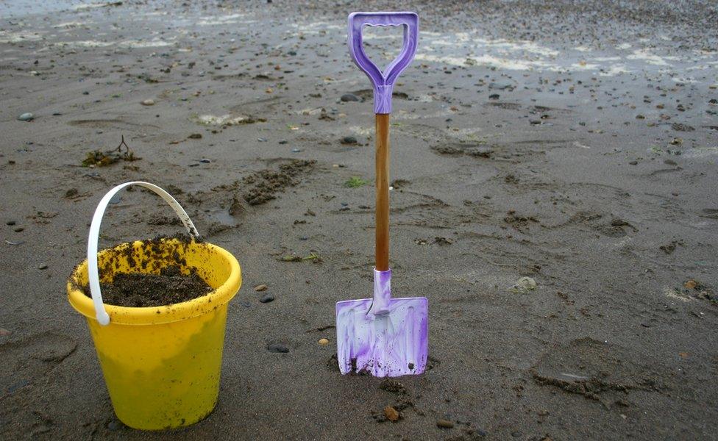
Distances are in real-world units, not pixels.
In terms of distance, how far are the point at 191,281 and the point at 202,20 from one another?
26.9 feet

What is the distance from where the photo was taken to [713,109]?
5430mm

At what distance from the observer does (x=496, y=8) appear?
9.84 meters

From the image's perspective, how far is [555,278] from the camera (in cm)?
293

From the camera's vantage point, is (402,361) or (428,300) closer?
(402,361)

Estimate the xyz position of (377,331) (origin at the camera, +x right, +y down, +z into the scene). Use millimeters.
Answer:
(68, 418, 2340)

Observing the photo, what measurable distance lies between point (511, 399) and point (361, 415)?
1.73ft

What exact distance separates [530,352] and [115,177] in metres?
2.77

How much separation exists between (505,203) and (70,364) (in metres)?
2.48

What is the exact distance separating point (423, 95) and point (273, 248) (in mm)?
3177

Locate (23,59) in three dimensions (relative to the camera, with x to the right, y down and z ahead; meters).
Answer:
(-3.79, -1.82, 7.03)

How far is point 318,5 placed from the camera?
10.5 meters

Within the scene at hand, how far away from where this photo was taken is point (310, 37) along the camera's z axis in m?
8.26

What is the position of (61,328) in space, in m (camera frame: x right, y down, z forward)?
(-1.18, 0.43, 2.46)

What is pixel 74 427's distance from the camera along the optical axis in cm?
199

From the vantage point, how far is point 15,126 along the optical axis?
15.7 feet

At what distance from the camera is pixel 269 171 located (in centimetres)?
404

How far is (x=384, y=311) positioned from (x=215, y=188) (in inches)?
72.6

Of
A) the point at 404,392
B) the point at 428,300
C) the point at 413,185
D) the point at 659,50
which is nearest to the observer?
the point at 404,392

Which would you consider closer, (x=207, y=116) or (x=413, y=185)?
(x=413, y=185)

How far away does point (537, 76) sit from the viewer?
657 cm

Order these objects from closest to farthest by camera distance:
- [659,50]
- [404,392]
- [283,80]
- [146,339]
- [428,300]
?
[146,339]
[404,392]
[428,300]
[283,80]
[659,50]

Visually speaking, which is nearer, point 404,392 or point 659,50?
point 404,392
